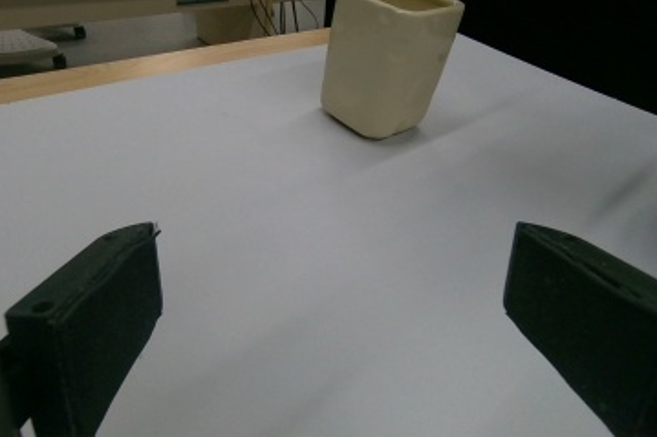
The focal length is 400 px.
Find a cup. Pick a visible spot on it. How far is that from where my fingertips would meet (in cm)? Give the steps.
Where the fingertips would meet: at (325, 244), depth ≈ 11.4 cm
Cup: at (388, 61), depth ≈ 29.4 cm
Forward = object depth − fingertip depth = 29.4 − 11.4 = 18.0 cm
Right of the fingertips ≈ 6.3 cm
Down from the fingertips ≈ -12.4 cm
Straight-line distance = √(forward² + right² + down²) = √(18.0² + 6.3² + (-12.4)²) = 22.7 cm
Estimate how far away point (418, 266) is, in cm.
24.8
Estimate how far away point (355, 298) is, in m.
0.22
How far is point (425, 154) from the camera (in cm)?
34.4
